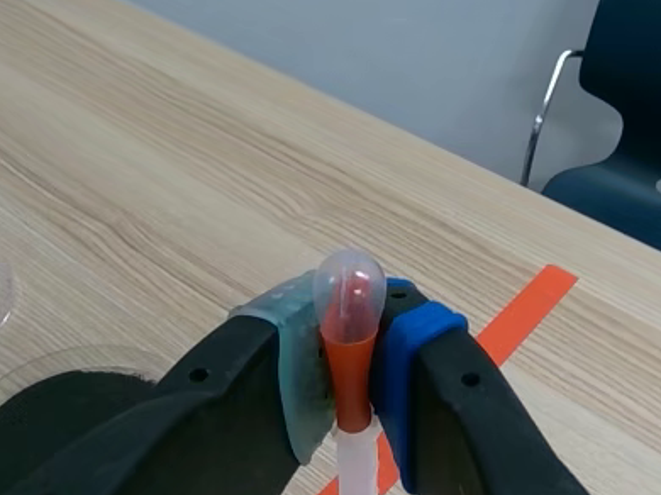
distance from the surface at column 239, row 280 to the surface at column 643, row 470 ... 22 cm
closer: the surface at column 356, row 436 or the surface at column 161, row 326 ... The surface at column 356, row 436
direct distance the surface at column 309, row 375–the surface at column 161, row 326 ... 23 cm
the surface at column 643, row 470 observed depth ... 27 cm
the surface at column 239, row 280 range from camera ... 36 cm
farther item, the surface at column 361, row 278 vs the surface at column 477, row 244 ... The surface at column 477, row 244
